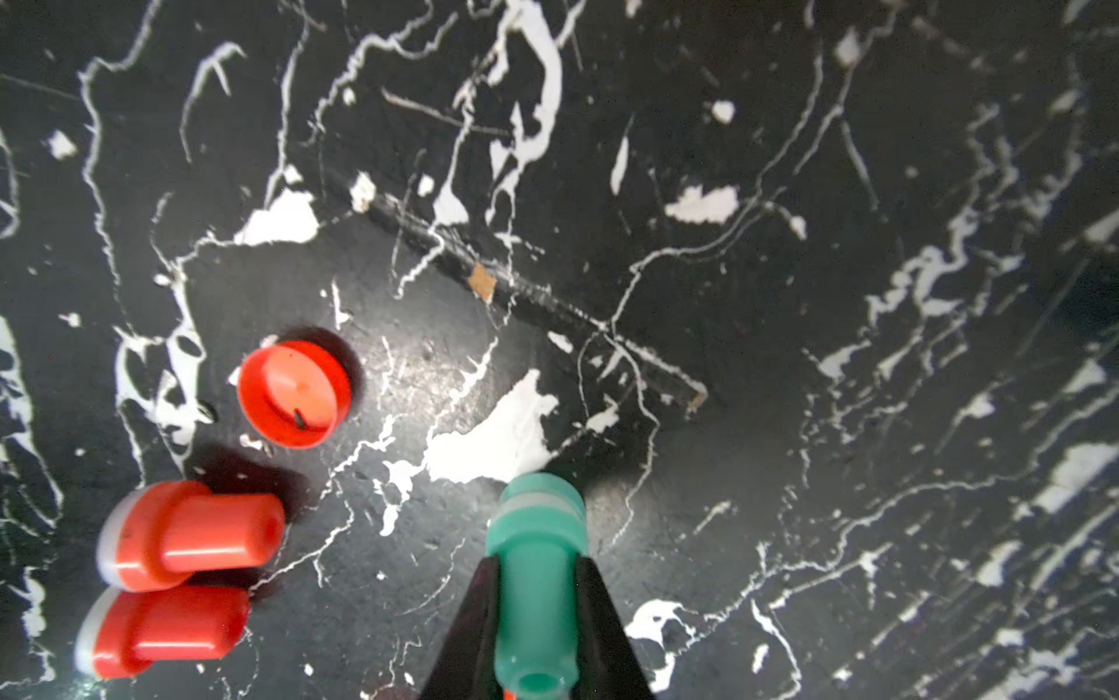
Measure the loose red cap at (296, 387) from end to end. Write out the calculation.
Physical size ≈ 2.6 cm
Edge pixels: (255, 429), (330, 354)
Size in the image = √((330 - 255)² + (429 - 354)²) = 106 px
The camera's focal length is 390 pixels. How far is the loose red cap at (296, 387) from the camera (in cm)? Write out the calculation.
Distance = focal length × physical size / size in the image = 390 × 2.6 / 106 = 9.6 cm
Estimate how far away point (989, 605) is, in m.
0.10
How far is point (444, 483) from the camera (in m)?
0.10
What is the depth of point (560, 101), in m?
0.08
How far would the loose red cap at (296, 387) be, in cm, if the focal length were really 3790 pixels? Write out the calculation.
Distance = focal length × physical size / size in the image = 3790 × 2.6 / 106 = 93.0 cm
